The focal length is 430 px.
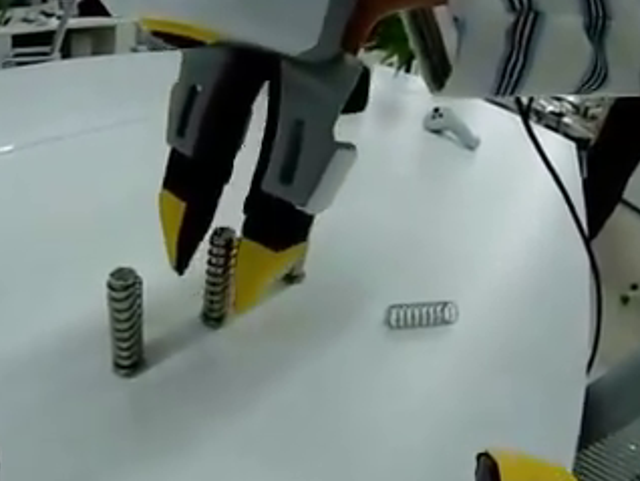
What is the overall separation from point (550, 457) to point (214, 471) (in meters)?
0.187

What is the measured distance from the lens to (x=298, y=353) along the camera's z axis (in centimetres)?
23.0

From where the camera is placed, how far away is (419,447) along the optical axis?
19.1cm

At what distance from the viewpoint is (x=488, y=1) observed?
139 millimetres

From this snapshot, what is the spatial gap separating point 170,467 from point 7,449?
74 mm

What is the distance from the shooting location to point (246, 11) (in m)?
0.111

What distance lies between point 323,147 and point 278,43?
0.048 meters

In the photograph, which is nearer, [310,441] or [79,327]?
[310,441]

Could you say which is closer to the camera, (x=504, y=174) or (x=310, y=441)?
(x=310, y=441)

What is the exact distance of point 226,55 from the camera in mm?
170

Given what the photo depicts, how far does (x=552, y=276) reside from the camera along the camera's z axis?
1.293 ft

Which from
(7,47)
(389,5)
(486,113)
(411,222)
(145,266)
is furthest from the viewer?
(7,47)

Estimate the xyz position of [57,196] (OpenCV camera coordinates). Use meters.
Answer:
(-0.222, -0.041, 0.313)

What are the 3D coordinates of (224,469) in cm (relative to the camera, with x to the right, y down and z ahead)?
(-3.8, 9.7, 15.8)

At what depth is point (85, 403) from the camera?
0.538ft

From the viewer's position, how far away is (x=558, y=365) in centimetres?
27.2

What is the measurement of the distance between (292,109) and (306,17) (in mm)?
46

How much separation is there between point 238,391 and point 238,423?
19mm

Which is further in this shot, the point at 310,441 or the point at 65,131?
the point at 65,131

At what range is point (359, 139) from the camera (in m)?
0.638

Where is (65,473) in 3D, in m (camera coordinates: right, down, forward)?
(-0.100, 0.096, 0.131)

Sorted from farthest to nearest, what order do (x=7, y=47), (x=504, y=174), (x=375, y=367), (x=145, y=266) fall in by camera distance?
1. (x=7, y=47)
2. (x=504, y=174)
3. (x=145, y=266)
4. (x=375, y=367)

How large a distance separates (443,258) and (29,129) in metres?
0.505
